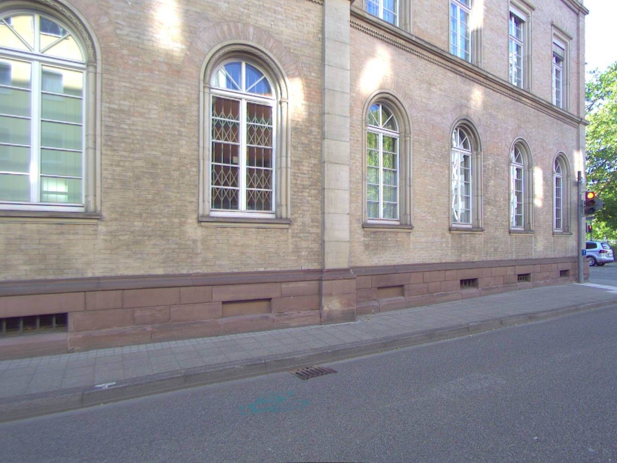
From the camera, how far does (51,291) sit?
202 inches

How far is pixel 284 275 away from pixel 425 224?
13.7 feet

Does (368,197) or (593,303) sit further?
(593,303)

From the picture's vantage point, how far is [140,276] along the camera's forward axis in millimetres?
5650

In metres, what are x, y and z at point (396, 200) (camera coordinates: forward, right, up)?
(8.75, 2.05, 0.69)

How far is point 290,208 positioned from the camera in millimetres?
6723

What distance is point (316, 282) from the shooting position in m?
6.83

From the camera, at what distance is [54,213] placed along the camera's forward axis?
5184mm

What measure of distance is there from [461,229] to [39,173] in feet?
29.5

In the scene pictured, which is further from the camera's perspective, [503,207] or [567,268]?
[567,268]

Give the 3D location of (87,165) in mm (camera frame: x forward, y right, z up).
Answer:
(5389, -3038, 878)

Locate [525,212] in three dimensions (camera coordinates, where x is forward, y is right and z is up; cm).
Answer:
(1206, 705, 61)

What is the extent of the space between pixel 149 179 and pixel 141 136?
0.61 meters

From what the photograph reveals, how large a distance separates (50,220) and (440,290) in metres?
7.95

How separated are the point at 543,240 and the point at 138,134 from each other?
1283 cm

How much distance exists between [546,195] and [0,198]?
47.7ft

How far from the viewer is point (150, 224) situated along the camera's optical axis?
572 cm

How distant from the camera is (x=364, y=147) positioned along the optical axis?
28.1ft

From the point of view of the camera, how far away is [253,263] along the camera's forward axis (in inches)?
253

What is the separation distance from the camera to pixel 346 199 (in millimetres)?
7660

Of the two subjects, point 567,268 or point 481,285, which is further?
point 567,268

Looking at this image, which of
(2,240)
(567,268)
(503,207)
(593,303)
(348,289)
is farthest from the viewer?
(567,268)

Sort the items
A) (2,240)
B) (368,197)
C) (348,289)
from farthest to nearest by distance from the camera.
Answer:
(368,197)
(348,289)
(2,240)
